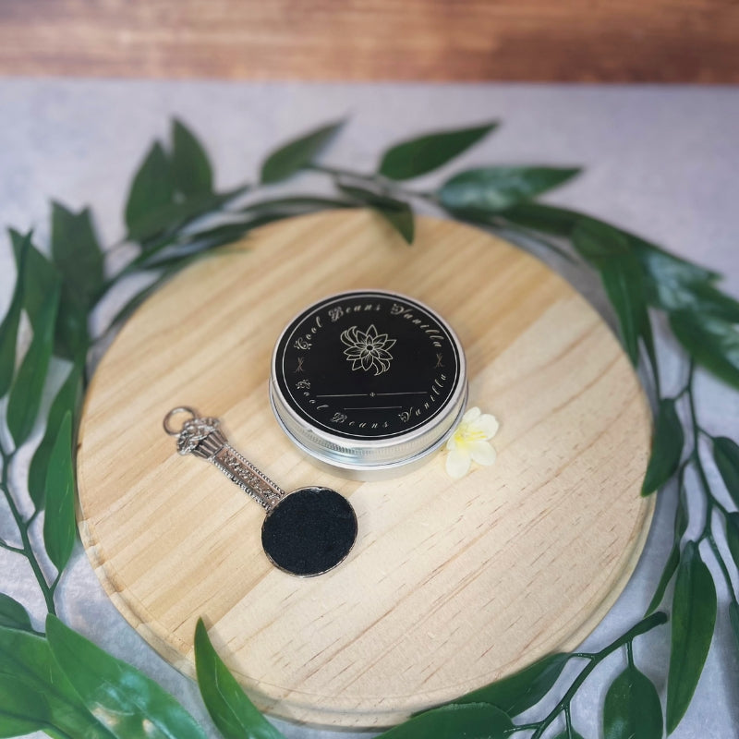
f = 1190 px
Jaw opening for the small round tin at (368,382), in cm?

7 cm

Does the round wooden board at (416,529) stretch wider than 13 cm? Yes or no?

Yes

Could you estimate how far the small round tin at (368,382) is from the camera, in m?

Approximately 0.42 m.

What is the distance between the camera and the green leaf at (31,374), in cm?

The depth is 46 cm.

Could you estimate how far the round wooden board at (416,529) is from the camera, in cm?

Its depth is about 41 cm.

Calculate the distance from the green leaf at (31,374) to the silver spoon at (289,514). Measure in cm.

They're about 13 cm apart.

